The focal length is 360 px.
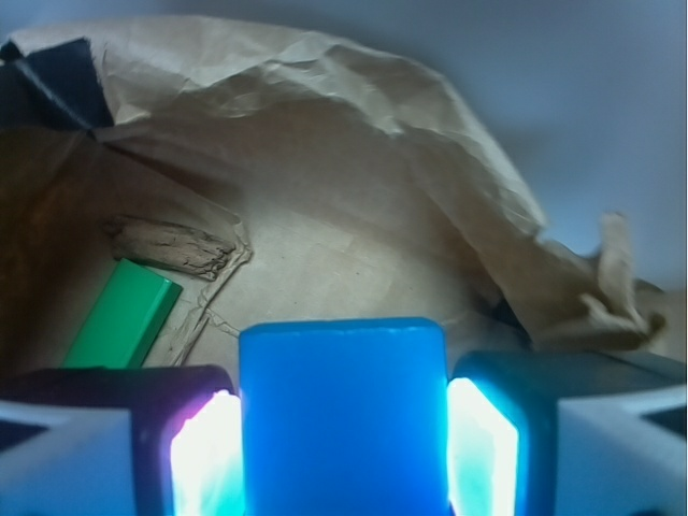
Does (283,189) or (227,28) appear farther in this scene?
(283,189)

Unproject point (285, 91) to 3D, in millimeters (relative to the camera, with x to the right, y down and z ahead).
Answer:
(-13, -52, 106)

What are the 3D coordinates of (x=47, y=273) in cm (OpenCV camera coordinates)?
(-14.5, 0.5, 17.5)

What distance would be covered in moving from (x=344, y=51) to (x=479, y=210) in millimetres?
69

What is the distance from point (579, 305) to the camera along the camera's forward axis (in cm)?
10.3

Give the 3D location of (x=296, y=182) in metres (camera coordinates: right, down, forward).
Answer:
(-0.017, -0.044, 0.191)

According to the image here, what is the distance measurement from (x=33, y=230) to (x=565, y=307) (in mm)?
238

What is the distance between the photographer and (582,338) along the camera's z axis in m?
0.104

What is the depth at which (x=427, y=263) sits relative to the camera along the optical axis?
0.203 m

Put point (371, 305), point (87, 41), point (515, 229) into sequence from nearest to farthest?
point (87, 41)
point (515, 229)
point (371, 305)

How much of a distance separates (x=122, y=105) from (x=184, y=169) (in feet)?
0.312

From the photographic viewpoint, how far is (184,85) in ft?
0.317

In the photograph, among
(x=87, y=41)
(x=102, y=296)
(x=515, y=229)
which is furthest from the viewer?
(x=102, y=296)

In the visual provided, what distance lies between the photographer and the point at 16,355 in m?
0.167

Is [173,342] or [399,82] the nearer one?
[399,82]

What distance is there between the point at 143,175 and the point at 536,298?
7.64 inches

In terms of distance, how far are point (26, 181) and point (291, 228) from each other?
12.7 cm

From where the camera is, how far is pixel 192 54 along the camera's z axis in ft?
0.316

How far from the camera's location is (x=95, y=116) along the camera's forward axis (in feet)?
0.307

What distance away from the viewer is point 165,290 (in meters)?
0.169

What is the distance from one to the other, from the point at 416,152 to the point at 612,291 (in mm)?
79

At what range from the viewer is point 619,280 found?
0.090 m

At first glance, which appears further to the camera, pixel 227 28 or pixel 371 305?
pixel 371 305
